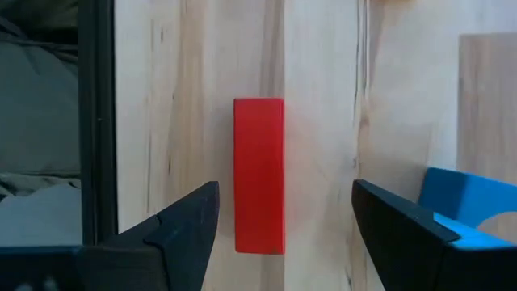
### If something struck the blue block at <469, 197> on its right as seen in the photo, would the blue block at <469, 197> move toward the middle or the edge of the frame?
the middle

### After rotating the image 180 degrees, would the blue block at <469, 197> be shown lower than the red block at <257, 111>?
no

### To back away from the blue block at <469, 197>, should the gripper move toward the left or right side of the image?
left

